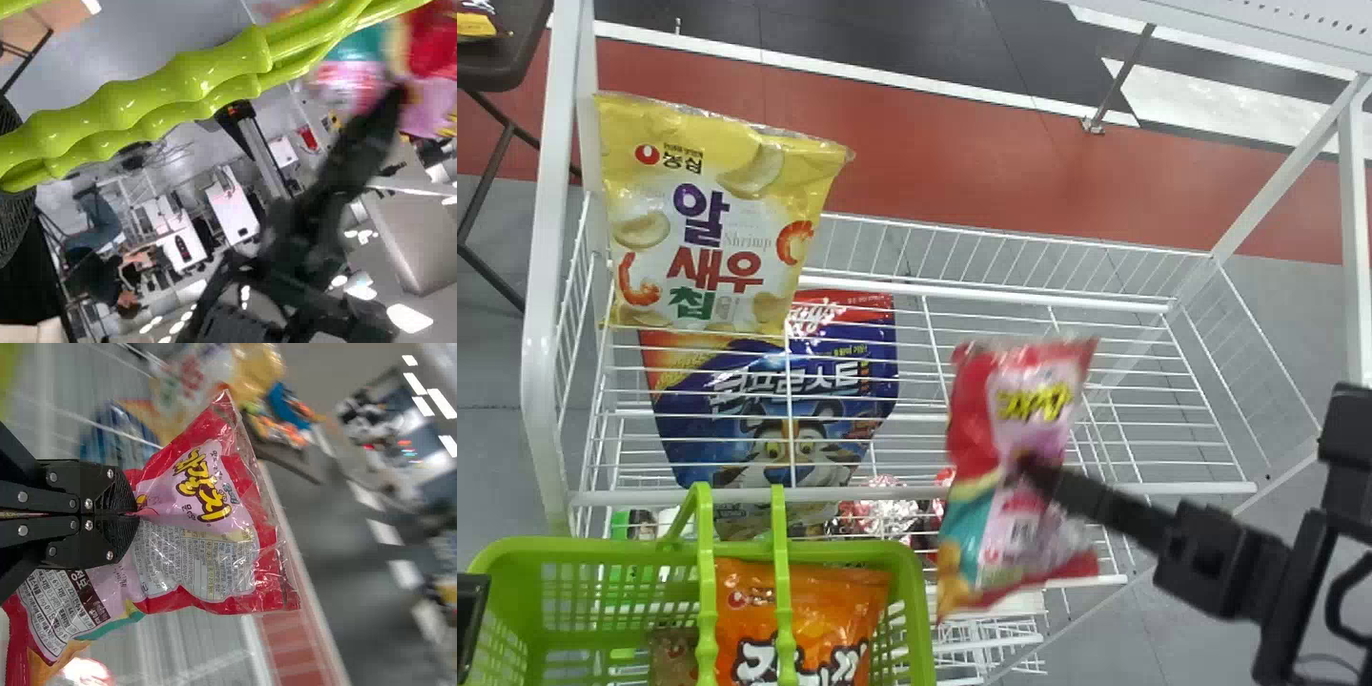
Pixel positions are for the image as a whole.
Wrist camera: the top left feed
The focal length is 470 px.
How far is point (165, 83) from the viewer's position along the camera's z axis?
142 millimetres

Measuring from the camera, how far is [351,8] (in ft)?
0.494

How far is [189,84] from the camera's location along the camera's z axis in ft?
0.465

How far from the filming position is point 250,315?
403 millimetres

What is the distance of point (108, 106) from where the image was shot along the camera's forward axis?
5.53 inches

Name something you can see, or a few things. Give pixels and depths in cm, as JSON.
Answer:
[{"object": "paired handles", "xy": [135, 106], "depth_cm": 14.1}]

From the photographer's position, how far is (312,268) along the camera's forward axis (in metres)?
0.393

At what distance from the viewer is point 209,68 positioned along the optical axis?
142 mm

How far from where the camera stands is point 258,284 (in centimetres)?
40.5
